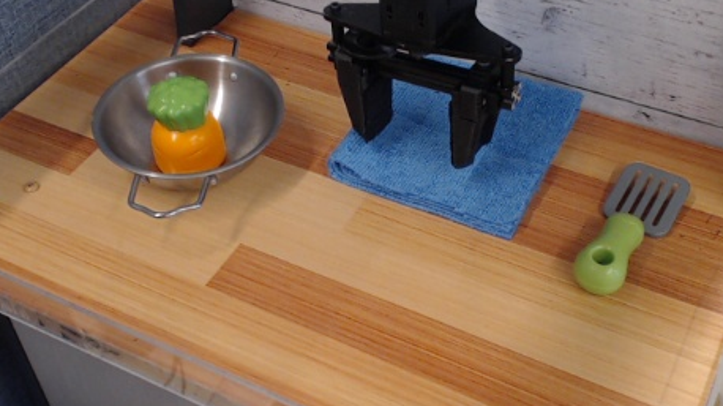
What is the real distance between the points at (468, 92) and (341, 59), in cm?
7.0
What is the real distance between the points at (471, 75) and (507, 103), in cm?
2.1
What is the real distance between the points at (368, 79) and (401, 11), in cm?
5.3
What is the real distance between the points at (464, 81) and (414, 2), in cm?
4.3
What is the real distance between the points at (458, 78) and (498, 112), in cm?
3.1
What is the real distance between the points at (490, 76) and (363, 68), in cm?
6.6
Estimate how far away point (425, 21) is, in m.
0.432
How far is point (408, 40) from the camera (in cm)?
44.4
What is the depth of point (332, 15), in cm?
46.8
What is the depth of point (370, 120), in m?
0.494
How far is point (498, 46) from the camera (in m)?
0.434
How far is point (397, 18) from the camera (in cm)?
44.0
